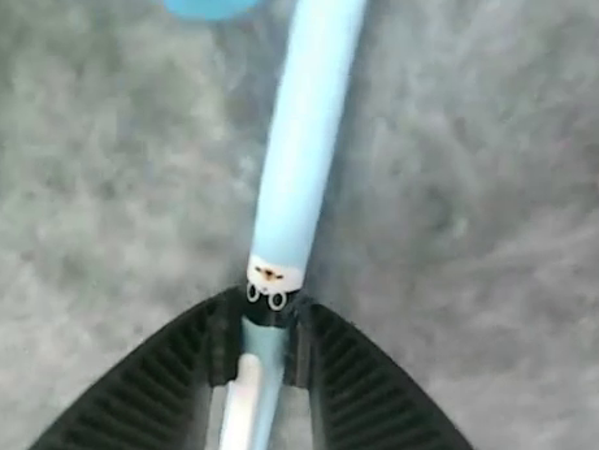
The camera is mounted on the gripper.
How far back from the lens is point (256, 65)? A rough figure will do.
10 centimeters or so.
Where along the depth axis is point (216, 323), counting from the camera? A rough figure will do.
Roughly 11 centimeters.
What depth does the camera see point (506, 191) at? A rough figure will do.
Looks like 11 centimeters.
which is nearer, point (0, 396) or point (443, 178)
Point (443, 178), I think.
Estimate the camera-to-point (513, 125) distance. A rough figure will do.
Maybe 11 centimeters.
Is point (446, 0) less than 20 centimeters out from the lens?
Yes.
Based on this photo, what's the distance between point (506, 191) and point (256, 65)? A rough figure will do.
Straight line: 5 centimeters.
